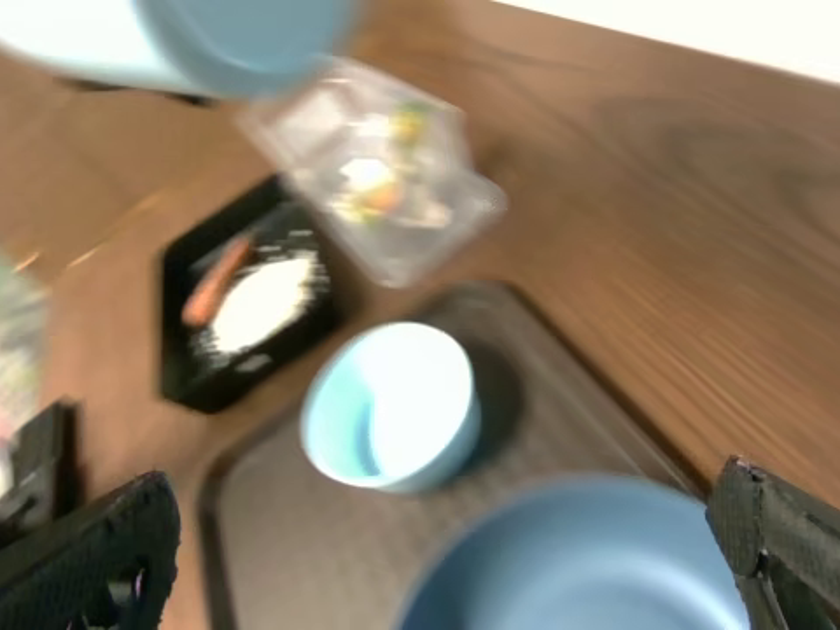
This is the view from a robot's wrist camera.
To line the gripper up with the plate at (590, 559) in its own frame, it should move 8 centimetres right and 16 centimetres down.
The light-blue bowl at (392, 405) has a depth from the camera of 43 centimetres.
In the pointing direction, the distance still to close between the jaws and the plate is 14 centimetres.
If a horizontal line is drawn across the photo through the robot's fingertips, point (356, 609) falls below it.
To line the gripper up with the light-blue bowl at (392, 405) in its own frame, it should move 4 centimetres left and 17 centimetres down.
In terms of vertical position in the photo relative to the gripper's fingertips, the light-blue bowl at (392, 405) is further up.
